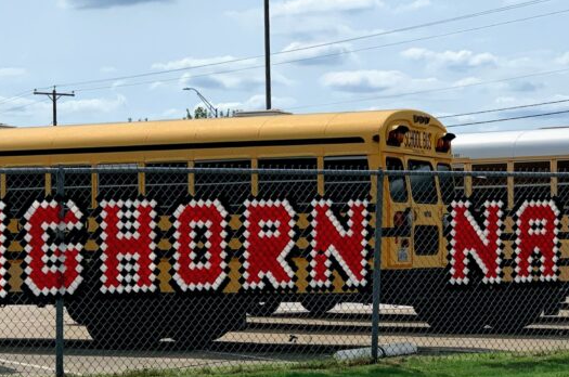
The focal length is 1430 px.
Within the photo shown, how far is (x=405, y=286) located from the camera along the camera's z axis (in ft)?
57.8

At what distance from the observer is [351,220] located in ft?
43.9

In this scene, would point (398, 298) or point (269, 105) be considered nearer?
point (398, 298)

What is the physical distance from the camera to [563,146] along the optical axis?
2238 centimetres

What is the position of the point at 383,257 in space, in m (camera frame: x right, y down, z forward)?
(1.21, 0.84, 17.54)

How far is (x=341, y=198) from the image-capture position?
18204 millimetres

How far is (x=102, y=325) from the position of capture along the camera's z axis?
1655cm

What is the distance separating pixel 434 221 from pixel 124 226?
21.3 feet

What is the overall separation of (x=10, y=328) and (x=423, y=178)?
5.78 metres

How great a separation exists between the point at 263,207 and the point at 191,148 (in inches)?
203

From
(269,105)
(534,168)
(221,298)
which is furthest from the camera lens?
(269,105)

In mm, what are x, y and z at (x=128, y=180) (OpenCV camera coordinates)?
(-1973, -102, 18112)

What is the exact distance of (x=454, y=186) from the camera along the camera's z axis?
757 inches

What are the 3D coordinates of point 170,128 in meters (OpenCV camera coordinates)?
(-1.48, -0.78, 18.65)

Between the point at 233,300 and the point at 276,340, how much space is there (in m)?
1.14

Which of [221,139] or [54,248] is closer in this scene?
[54,248]

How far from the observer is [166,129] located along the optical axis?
1861 cm

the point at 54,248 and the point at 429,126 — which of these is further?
the point at 429,126

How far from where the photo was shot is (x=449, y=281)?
14363 mm

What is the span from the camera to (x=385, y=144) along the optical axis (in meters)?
17.8

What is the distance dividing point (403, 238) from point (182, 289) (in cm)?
545

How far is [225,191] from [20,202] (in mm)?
4924

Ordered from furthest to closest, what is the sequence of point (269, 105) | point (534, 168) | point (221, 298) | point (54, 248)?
1. point (269, 105)
2. point (534, 168)
3. point (221, 298)
4. point (54, 248)
